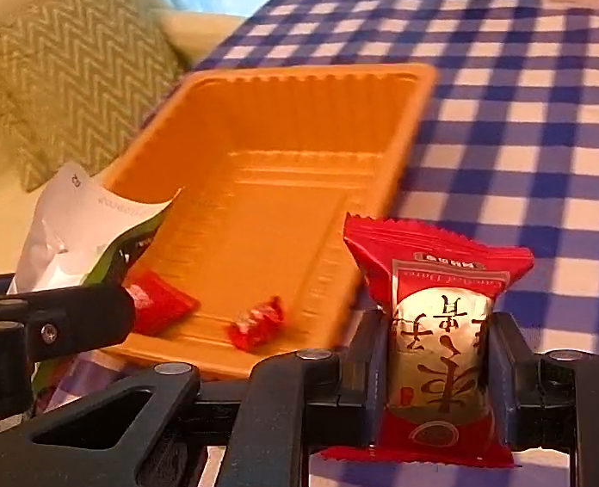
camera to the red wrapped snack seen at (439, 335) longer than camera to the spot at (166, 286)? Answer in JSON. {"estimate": false}
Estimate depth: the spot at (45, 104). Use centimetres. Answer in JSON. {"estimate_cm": 122.0}
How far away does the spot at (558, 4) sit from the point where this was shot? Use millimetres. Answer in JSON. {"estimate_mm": 594}
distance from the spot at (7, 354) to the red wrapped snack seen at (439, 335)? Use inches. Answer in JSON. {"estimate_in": 3.6}
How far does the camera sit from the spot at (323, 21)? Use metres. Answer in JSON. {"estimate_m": 0.711}
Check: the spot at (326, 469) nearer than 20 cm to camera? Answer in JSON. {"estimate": false}
